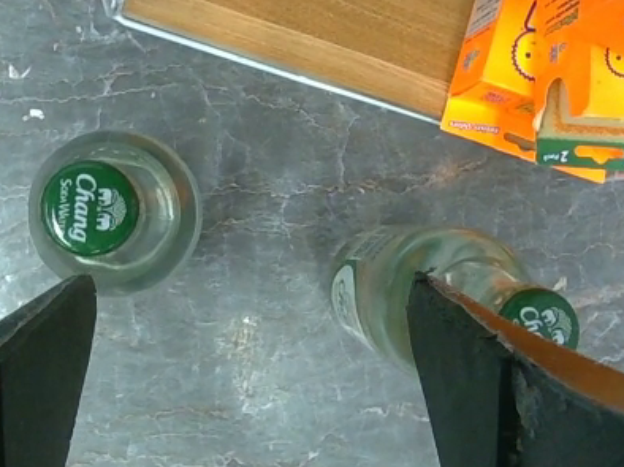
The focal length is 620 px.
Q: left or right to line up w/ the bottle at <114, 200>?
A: left
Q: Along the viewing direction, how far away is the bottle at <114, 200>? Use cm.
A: 17.1
